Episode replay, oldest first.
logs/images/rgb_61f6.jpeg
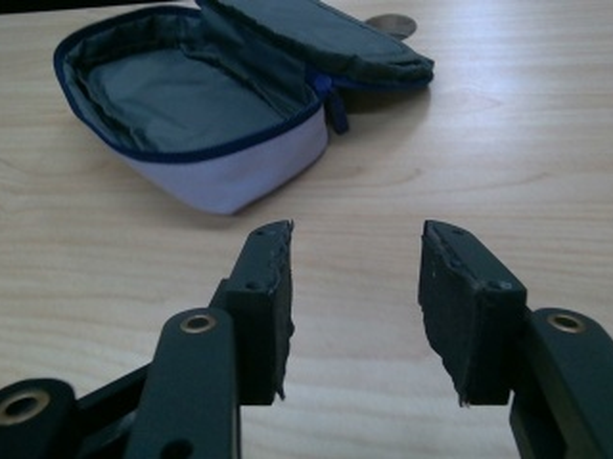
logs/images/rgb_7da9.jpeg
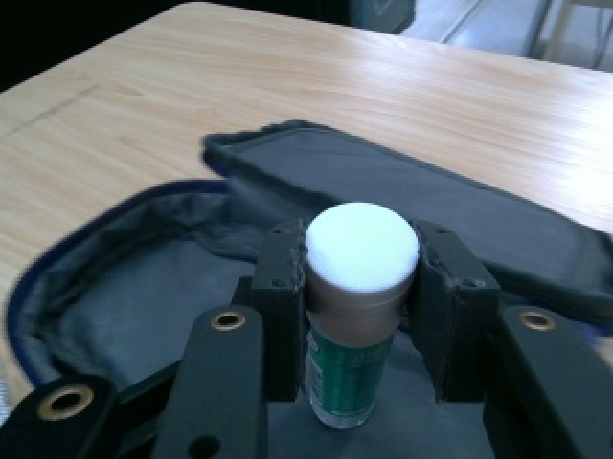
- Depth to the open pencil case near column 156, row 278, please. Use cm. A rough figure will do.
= 21
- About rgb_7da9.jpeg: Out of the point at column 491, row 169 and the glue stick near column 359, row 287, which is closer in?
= glue stick near column 359, row 287
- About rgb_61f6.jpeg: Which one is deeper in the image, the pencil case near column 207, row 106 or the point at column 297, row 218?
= pencil case near column 207, row 106
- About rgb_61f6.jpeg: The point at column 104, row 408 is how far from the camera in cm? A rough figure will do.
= 6
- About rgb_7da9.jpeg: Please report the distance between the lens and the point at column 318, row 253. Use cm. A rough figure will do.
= 9
